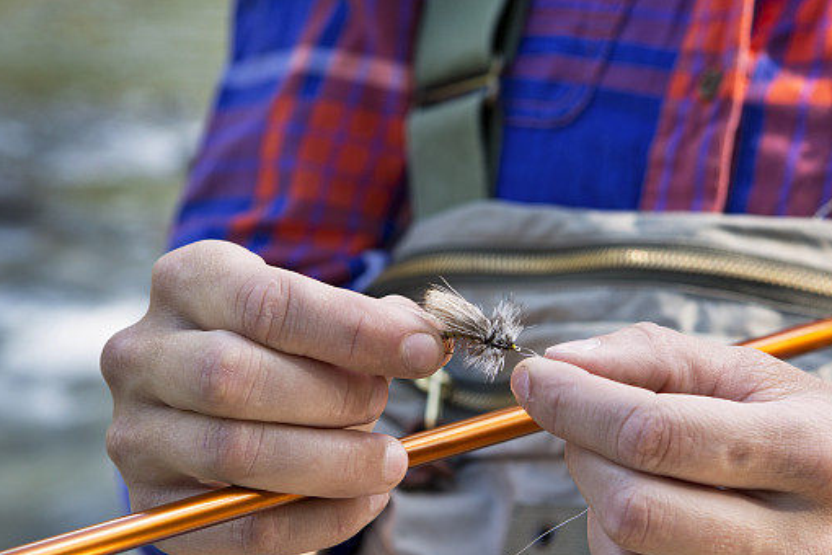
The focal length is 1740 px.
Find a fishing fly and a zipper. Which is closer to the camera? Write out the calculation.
Fishing fly: pixel (477, 328), depth ≈ 41.2 cm
Zipper: pixel (689, 275), depth ≈ 48.5 cm
Comparison: 41.2 < 48.5
Closer: fishing fly
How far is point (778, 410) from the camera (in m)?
0.39
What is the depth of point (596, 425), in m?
0.39
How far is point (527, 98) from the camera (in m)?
0.56
